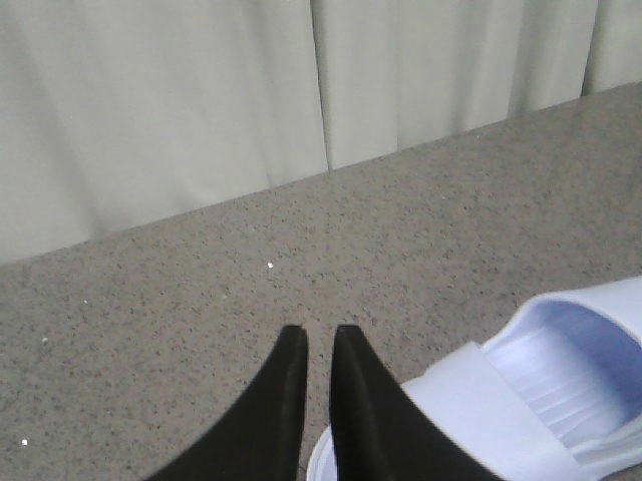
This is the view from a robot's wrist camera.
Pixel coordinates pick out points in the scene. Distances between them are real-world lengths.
How much is the distance from point 319,257 to point 463,393? Use a full sentence.
As the crow flies, point 319,257 to point 463,393 is 8.0 inches.
Quick one: point 467,442 nearer the lens than point 589,320?
yes
From where the camera stands, is point 463,393 or point 350,248 closer? Use a full sentence.
From the camera's viewpoint, the closer of point 463,393 and point 350,248 is point 463,393.
What distance separates point 284,62 from the camera? Use a full sentence.
The camera is separated from point 284,62 by 18.4 inches.
From the camera, how far is point 319,257? Use a full sentence.
Point 319,257 has a depth from the camera of 17.7 inches.
